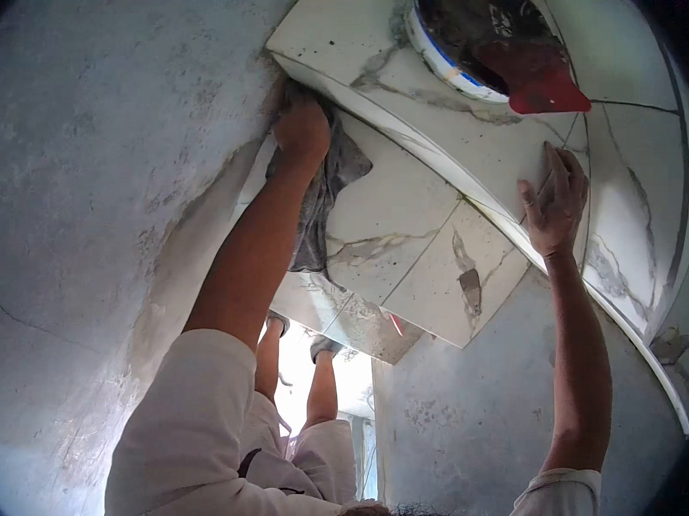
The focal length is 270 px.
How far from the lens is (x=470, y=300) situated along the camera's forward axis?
573mm

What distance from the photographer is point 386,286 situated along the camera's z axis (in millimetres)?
558

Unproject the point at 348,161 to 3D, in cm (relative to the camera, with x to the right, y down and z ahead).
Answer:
(0.9, -16.0, 42.2)

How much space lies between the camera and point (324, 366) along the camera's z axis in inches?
38.96

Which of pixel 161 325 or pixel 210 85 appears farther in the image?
pixel 161 325

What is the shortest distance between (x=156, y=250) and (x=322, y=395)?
81.0 centimetres

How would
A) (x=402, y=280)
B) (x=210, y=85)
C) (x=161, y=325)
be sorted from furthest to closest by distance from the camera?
(x=402, y=280) > (x=161, y=325) > (x=210, y=85)

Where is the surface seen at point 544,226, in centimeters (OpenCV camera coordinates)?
(25.4, -4.0, 26.3)

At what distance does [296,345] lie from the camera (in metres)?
2.234

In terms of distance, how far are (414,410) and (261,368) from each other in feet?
1.646

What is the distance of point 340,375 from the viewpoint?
265.2cm

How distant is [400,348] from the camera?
888mm

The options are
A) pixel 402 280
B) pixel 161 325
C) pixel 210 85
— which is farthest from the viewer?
pixel 402 280

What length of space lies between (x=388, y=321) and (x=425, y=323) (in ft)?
0.803

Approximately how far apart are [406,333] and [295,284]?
0.402 m

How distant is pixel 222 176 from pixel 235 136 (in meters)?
0.063

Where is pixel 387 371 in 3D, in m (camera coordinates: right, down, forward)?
(0.175, 0.440, 0.959)

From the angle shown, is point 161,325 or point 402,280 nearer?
point 161,325

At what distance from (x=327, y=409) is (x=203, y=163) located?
0.838 m

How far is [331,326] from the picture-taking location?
0.858 metres

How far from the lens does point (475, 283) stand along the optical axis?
21.81 inches

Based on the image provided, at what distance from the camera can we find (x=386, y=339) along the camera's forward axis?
2.849ft
